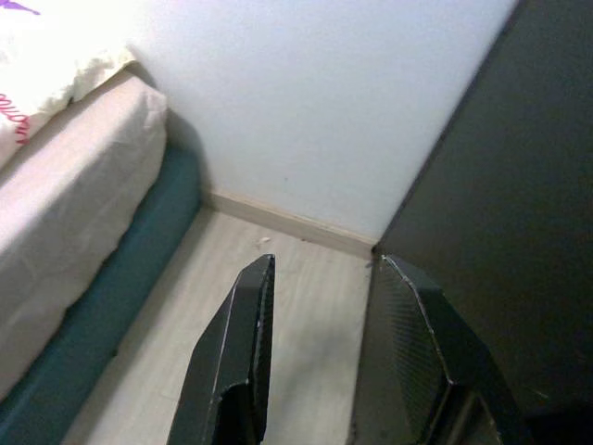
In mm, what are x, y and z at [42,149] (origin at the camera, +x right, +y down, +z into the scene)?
(-382, -108, 568)

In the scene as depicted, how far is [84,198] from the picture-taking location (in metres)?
0.586

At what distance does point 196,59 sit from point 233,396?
0.719 meters

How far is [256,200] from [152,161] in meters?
0.290

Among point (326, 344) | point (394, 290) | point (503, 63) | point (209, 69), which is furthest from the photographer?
point (326, 344)

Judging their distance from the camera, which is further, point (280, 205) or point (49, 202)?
point (280, 205)

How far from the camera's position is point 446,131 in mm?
617

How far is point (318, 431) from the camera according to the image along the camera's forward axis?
29.92 inches

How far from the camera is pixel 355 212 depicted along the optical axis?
0.882 metres

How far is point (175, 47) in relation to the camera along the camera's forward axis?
0.676 metres

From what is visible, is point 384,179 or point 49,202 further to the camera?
point 384,179

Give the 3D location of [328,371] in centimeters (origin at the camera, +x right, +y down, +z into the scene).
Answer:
(6.7, 32.4, 82.8)

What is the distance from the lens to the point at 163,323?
843 mm

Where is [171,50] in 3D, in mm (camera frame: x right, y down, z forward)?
(-227, -309, 684)

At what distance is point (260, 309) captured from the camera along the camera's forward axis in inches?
3.23

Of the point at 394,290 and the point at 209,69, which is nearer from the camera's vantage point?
the point at 394,290

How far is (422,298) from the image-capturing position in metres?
0.084

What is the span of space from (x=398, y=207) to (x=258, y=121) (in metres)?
0.347

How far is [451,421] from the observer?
69mm

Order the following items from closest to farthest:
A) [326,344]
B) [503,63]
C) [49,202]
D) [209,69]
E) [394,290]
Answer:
1. [394,290]
2. [503,63]
3. [49,202]
4. [209,69]
5. [326,344]

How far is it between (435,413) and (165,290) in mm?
888

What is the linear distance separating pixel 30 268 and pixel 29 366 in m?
0.162

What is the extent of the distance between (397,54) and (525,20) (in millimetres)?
187
